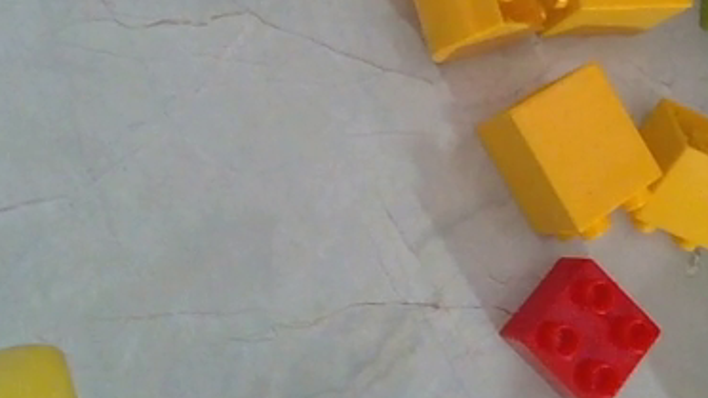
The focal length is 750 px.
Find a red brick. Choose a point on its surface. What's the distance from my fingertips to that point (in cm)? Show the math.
Where the fingertips would meet: at (446, 384), depth ~ 9.3 cm
Red brick: at (587, 332), depth ~ 21.0 cm
Ahead = object depth - fingertip depth = 21.0 - 9.3 = 11.7 cm
Right of the fingertips ~ 4.1 cm
Down from the fingertips ~ 3.0 cm
Distance = sqrt(ahead**2 + right**2 + down**2) = sqrt(11.7**2 + 4.1**2 + 3.0**2) = 12.8 cm
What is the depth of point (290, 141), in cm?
21.7
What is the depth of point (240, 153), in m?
0.212
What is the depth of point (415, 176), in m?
0.225
